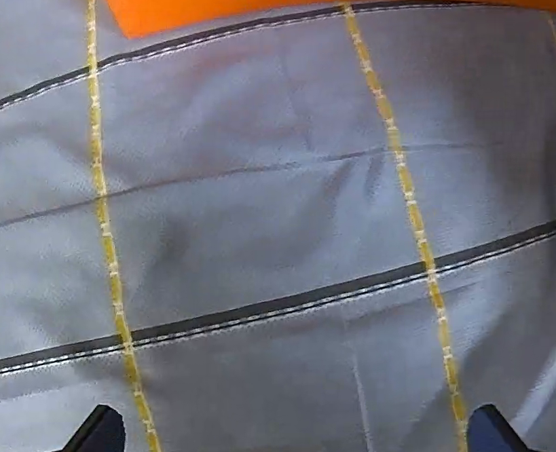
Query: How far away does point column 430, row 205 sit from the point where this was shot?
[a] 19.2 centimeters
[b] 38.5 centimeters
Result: a
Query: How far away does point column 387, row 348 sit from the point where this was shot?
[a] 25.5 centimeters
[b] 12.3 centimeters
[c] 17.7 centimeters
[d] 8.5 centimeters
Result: c
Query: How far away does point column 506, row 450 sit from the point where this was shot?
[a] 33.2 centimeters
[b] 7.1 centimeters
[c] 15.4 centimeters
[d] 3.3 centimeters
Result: b
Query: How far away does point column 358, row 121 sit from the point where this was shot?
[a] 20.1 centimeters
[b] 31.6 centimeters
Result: a
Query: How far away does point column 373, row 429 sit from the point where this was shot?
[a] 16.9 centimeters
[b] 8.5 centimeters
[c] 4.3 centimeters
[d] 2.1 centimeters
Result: a
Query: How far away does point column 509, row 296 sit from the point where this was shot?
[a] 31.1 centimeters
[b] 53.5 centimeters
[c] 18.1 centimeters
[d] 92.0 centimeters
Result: c
